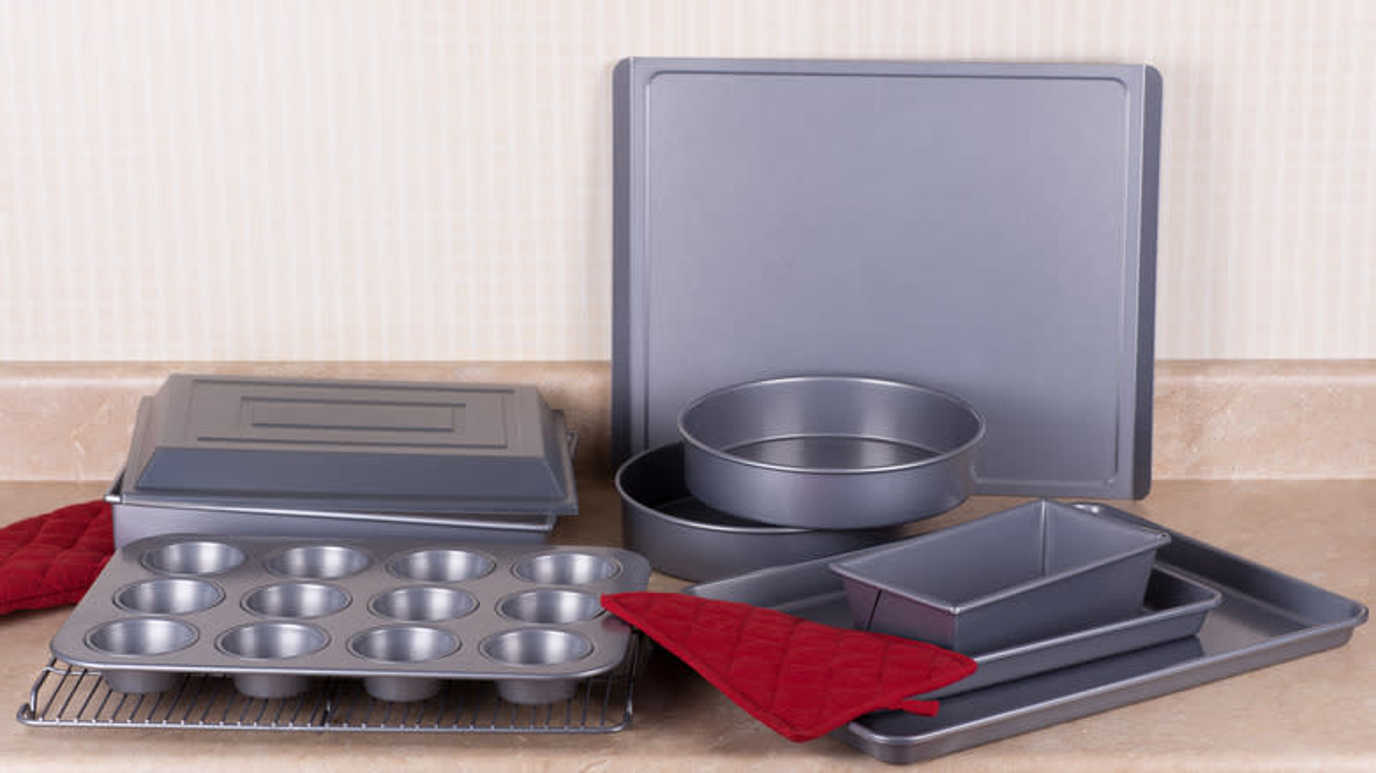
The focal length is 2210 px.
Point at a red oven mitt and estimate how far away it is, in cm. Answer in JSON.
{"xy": [792, 660], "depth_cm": 143.6}
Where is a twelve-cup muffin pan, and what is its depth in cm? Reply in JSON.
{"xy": [353, 615], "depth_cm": 149.1}
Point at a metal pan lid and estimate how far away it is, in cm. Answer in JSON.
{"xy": [353, 445], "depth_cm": 166.8}
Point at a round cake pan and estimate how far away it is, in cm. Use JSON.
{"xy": [831, 450], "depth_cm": 180.0}
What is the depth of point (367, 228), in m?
1.855
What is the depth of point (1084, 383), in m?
1.847
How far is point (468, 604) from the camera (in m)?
1.512
